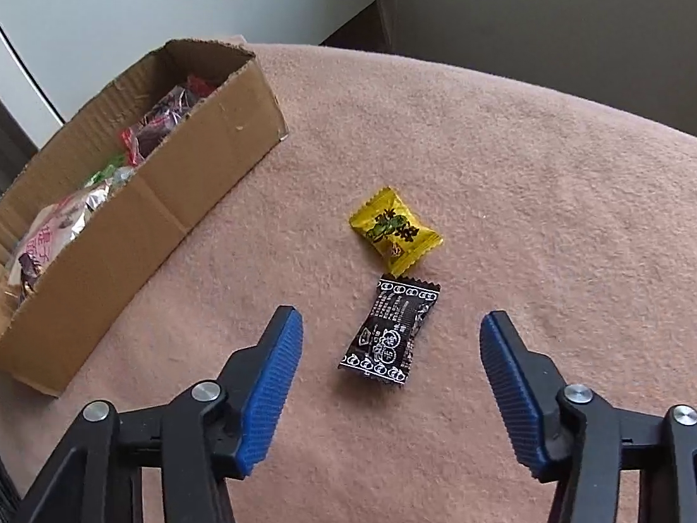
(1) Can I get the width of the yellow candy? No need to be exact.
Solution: 26 millimeters
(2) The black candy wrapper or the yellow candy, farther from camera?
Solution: The yellow candy
